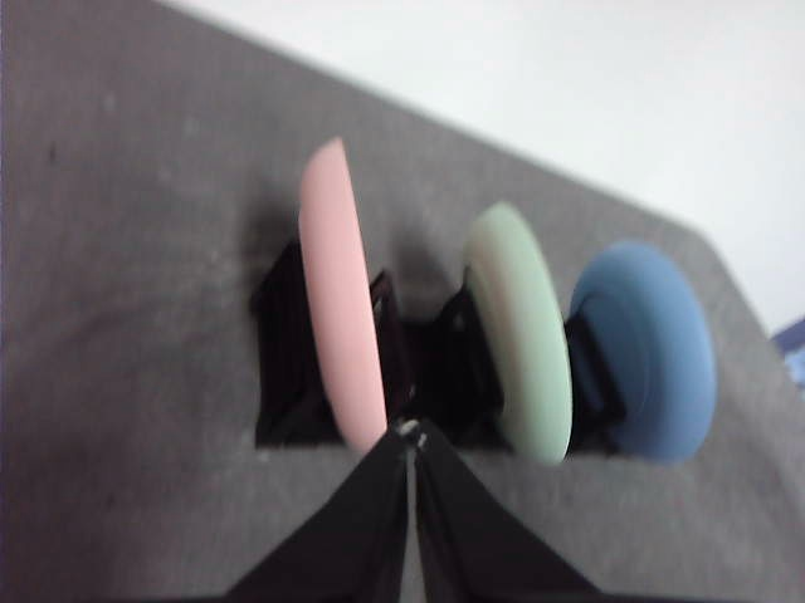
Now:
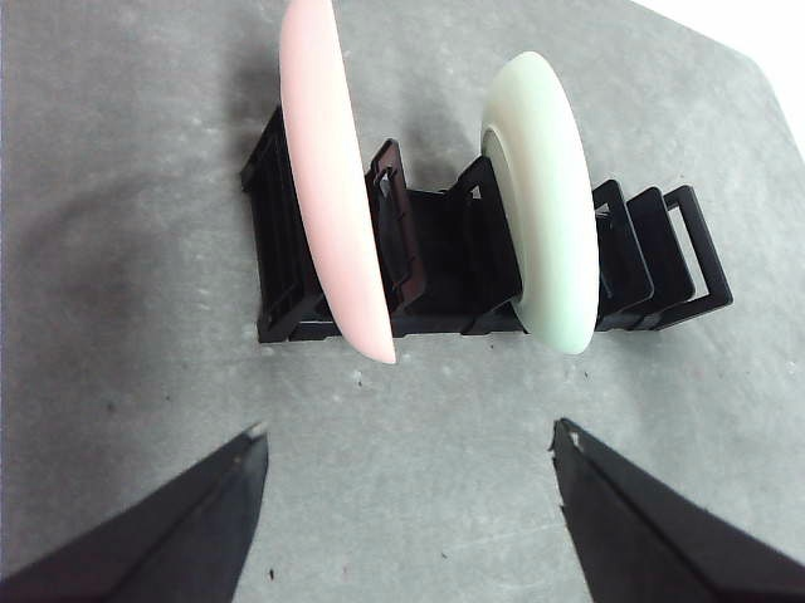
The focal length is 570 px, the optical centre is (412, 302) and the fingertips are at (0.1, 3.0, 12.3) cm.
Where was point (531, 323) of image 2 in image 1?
[512, 434]
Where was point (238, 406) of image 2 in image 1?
[231, 506]
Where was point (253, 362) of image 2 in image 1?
[248, 465]
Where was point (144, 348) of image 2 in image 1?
[147, 448]
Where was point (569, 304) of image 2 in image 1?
[546, 416]
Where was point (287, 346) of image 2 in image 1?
[282, 452]
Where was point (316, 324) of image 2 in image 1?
[312, 428]
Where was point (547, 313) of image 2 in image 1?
[526, 424]
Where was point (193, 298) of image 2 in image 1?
[197, 405]
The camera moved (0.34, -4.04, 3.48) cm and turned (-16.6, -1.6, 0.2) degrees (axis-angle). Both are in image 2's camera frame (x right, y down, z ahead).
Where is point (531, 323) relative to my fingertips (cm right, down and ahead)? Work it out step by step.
Match in image 1: (512, 434)
Lens distortion: small
With the camera's turn undone = (512, 434) rotated by (16.6, 1.6, -0.2) degrees = (526, 266)
Shift in y = 266 - 323 = -57 px
Pixels from centre = 266 - 302 = -36 px
Depth = (focal length * move down - pixels from centre * move ahead) / shift = (570 * (-4.04) - (-36) * 3.48) / (-57) = (-2302.8 - (-125.28)) / (-57) = -2177.52 / (-57) = 38.2 cm
Right of the camera = (x - centre x) * depth / focal length = (531 - 412) * 38.2 / 570 = 8.0 cm
Down from the camera = (y - centre y) * depth / focal length = (323 - 302) * 38.2 / 570 = 1.4 cm
From the fingertips = (right, down, depth) - fingertips = (8.0, 1.4, 38.2) - (0.1, 3.0, 12.3) = (7.9, -1.6, 25.9) cm
Is that point where the fingertips would close? no
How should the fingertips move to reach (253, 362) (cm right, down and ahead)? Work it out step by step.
Match in image 1: (248, 465)
Lens distortion: small
With the camera's turn undone = (248, 465) rotated by (16.6, 1.6, -0.2) degrees = (271, 296)
Shift in y = 296 - 362 = -66 px
Pixels from centre = 296 - 302 = -6 px
Depth = (focal length * move down - pixels from centre * move ahead) / shift = (570 * (-4.04) - (-6) * 3.48) / (-66) = (-2302.8 - (-20.88)) / (-66) = -2281.92 / (-66) = 34.6 cm
Right of the camera = (x - centre x) * depth / focal length = (253 - 412) * 34.6 / 570 = -9.7 cm
Down from the camera = (y - centre y) * depth / focal length = (362 - 302) * 34.6 / 570 = 3.6 cm
From the fingertips = (right, down, depth) - fingertips = (-9.7, 3.6, 34.6) - (0.1, 3.0, 12.3) = (-9.8, 0.6, 22.3) cm
Is that point where the fingertips would close? no
